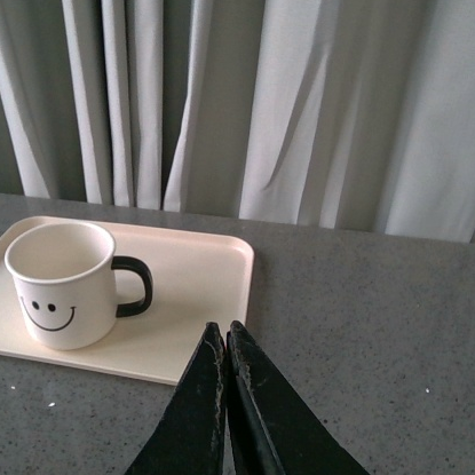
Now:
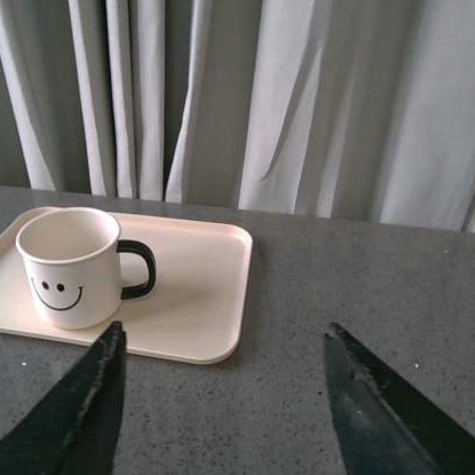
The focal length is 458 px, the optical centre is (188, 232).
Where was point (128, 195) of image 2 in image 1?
[125, 203]
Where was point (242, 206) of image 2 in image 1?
[242, 216]
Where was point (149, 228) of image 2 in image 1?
[146, 239]
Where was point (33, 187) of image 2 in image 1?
[27, 194]
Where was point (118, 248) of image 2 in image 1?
[113, 265]
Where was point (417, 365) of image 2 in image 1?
[427, 390]
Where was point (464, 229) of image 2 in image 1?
[473, 241]
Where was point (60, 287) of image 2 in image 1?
[51, 307]
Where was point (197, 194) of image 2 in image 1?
[196, 202]
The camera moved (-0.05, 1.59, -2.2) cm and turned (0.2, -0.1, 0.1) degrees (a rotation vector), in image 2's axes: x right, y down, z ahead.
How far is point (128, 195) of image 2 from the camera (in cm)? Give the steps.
Same point in image 1: (125, 203)
Lens distortion: small
Without the rotation = (125, 203) rotated by (-0.2, 0.1, -0.1) degrees = (126, 205)
Parallax in y = 205 - 195 = 10 px
Pixels from centre = 205 - 232 = -27 px
Depth = (focal length * move down - pixels from centre * move ahead) / parallax = (458 * 1.59 - (-27) * (-2.2)) / 10 = (728.22 - 59.4) / 10 = 668.82 / 10 = 66.9 cm
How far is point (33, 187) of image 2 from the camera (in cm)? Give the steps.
Same point in image 1: (27, 194)
Lens distortion: small
Without the rotation = (27, 194) rotated by (-0.2, 0.1, -0.1) degrees = (28, 196)
Parallax in y = 196 - 187 = 9 px, too small to triangulate
Depth by eye ≈ 70.9 cm
